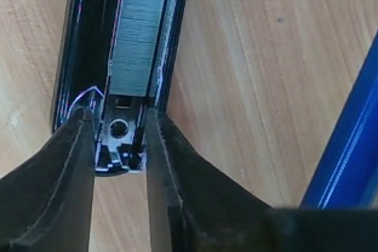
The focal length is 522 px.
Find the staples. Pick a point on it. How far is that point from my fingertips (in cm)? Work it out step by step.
Where the fingertips would meet: at (99, 125), depth ≈ 14.9 cm
Staples: at (142, 35), depth ≈ 15.3 cm
Forward = object depth - fingertip depth = 15.3 - 14.9 = 0.4 cm
Right of the fingertips ≈ 1.2 cm
Down from the fingertips ≈ -2.6 cm
Total distance = √(forward² + right² + down²) = √(0.4² + 1.2² + (-2.6)²) = 2.9 cm
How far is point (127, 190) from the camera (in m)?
0.185
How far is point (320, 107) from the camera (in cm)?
18.5
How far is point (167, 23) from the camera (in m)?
0.154
